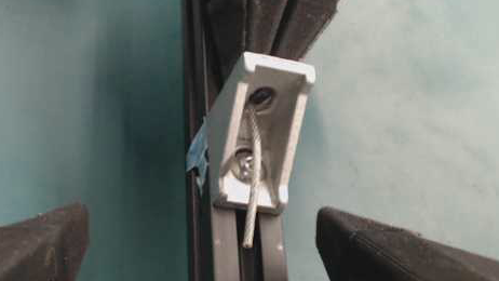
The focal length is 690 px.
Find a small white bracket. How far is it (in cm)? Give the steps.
Location: (284, 79)
Endpoints: (208, 122), (297, 142)
Span in pixels = sqrt((297 - 208)^2 + (142 - 122)^2) = 91 px
Real span: about 2.4 cm
Depth = focal length * real span / span in pixels = 690 * 2.4 / 91 = 18.2 cm
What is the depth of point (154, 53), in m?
0.246
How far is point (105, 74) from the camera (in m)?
0.233
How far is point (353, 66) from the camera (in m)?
0.277
